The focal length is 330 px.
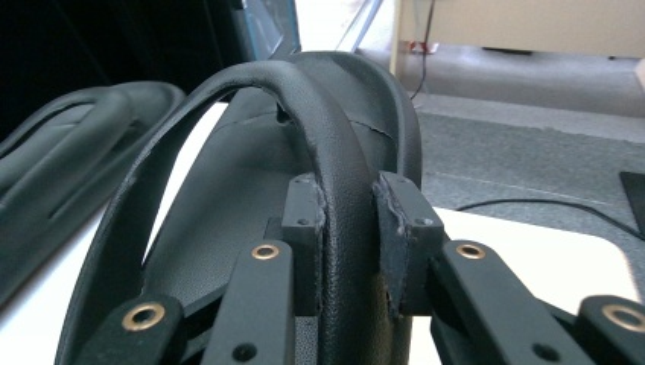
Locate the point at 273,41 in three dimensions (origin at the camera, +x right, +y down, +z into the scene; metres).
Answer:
(-0.260, -0.749, 1.761)

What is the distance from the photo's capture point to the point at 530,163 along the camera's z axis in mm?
1342

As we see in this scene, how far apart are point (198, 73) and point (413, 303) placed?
1.574 metres

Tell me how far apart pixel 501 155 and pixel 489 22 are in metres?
0.529

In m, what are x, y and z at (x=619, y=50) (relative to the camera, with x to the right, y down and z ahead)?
(1.098, -0.483, 1.212)

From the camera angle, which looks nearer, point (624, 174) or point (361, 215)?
point (361, 215)

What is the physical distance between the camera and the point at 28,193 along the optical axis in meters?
0.193

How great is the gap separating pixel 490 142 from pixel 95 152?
59.60 inches

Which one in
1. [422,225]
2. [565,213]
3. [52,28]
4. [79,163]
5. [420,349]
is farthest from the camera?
[565,213]

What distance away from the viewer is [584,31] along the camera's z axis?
1.185 metres

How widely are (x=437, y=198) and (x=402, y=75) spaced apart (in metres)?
0.810

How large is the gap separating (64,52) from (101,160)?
3.983ft

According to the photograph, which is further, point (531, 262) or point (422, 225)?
point (531, 262)

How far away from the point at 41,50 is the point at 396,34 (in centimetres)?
127.2

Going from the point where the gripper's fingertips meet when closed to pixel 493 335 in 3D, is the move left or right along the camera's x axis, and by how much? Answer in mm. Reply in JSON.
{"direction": "right", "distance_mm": 17}

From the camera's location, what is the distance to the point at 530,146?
1.400 meters

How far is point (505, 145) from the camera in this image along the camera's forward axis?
1421 mm

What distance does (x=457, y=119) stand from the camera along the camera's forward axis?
1555 mm

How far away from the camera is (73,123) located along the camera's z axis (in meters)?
0.238

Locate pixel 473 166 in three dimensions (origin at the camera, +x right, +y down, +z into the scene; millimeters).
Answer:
(625, -64, 1355)

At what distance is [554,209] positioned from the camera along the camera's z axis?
119.1cm

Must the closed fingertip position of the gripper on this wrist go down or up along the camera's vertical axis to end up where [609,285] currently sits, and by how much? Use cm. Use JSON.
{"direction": "down", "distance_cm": 9.9}

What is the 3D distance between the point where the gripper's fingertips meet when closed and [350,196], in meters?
0.021

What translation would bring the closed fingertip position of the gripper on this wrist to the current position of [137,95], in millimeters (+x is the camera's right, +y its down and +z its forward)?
(-162, -79, 161)

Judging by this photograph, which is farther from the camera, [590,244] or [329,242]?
[590,244]

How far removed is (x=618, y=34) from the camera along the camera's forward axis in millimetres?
1167

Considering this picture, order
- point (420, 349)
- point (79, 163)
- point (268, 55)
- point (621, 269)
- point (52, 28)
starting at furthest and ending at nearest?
point (268, 55)
point (52, 28)
point (621, 269)
point (420, 349)
point (79, 163)
